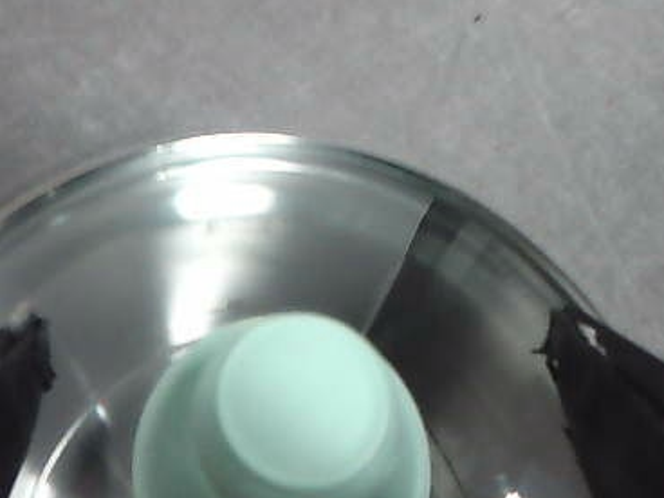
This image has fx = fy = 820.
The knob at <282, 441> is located 15 mm from the end effector's fingertips.
